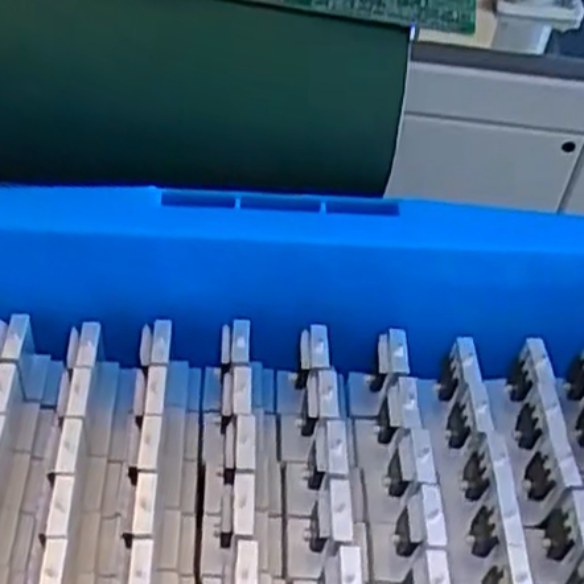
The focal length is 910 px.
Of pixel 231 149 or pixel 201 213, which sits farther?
pixel 231 149

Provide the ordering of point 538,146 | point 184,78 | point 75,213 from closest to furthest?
point 75,213 < point 184,78 < point 538,146

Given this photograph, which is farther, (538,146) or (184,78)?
(538,146)

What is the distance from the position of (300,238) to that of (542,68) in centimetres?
31.7

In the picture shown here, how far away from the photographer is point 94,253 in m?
0.395

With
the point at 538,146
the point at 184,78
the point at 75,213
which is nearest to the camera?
the point at 75,213

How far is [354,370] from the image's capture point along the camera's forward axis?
17.04 inches

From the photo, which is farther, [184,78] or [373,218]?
[184,78]

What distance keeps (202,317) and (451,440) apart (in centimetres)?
12.2

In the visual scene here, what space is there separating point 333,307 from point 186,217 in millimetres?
77

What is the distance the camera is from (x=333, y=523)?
342 millimetres

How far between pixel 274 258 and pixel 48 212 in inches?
3.91

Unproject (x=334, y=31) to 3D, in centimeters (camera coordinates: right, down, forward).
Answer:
(2.0, -12.3, 42.9)

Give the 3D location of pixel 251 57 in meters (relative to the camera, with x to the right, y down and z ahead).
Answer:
(-0.020, -0.114, 0.442)

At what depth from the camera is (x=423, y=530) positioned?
1.143ft

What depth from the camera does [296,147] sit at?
19.00 inches

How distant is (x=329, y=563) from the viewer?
335 mm

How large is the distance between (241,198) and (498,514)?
0.569ft

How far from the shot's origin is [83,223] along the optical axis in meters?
0.390

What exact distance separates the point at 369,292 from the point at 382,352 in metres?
0.027

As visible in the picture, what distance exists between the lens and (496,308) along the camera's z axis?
0.427m

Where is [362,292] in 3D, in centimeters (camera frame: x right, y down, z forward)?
(3.2, 0.0, 41.3)

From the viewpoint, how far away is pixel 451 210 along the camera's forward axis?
42.5 centimetres
